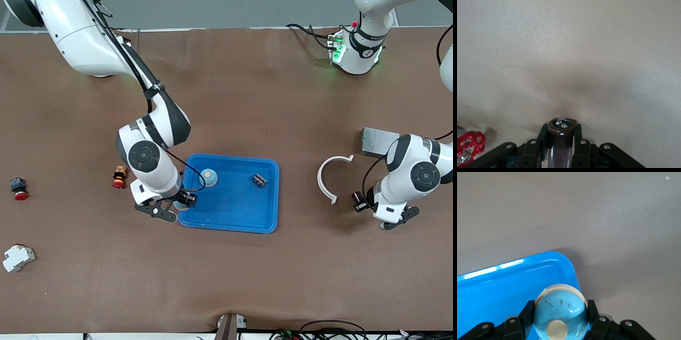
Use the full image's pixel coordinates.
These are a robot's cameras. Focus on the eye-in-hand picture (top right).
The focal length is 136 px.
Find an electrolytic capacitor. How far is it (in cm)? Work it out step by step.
Location: (561, 140)
Edges: (549, 142), (572, 142)
Size in the image = 572 - 549 = 23 px
Real size: about 2.4 cm
Depth = focal length * real size / size in the image = 136 * 2.4 / 23 = 14.2 cm
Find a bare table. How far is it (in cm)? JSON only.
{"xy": [597, 52], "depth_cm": 14.6}
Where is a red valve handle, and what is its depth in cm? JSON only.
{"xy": [469, 148], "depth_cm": 13.9}
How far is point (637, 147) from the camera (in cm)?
16.8
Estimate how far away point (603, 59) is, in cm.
14.8
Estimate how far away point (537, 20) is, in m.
0.141
